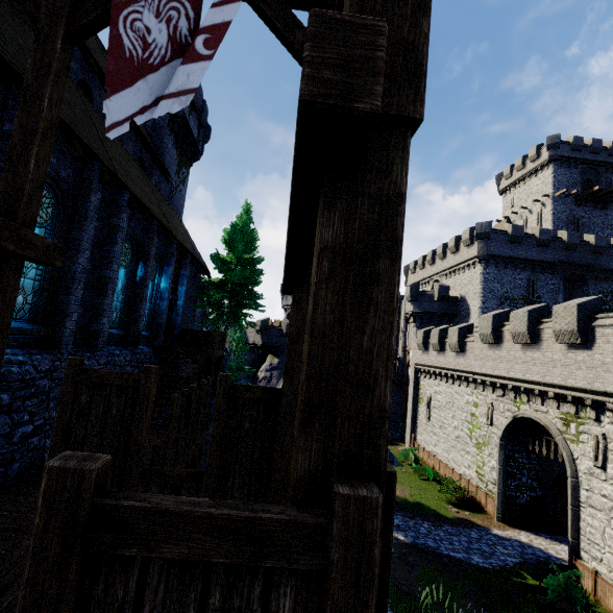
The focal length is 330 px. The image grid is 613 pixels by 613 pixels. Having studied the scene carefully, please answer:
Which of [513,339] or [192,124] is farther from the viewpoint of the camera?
[192,124]

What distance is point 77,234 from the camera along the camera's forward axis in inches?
388

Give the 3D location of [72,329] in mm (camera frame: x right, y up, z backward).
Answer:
(-7059, -708, -9831)

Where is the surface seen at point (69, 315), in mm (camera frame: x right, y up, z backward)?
(-6997, -263, -9609)

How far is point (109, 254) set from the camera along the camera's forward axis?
11822mm

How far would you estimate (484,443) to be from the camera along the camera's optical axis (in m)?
22.3

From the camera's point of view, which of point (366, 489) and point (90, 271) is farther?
point (90, 271)

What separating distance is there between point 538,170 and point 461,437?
133ft

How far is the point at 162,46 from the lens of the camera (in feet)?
13.4

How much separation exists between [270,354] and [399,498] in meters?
23.3

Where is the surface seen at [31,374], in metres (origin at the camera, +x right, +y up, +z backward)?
(-6.85, -1.70, -8.11)

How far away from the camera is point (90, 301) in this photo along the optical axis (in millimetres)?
11322

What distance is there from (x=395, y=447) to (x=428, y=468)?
6661 mm

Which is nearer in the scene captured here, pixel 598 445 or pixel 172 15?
pixel 172 15

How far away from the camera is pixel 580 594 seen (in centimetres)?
1291

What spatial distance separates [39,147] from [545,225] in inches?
2083

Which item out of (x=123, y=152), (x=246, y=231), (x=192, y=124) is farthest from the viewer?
(x=192, y=124)

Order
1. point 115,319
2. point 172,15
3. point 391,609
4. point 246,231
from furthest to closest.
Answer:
1. point 246,231
2. point 115,319
3. point 391,609
4. point 172,15

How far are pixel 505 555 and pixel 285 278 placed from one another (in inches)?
802

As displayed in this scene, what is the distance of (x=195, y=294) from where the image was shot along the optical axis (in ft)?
75.6

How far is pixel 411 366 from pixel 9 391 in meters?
32.2

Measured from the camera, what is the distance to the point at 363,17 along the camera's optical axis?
1.05m

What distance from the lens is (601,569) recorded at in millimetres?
14159
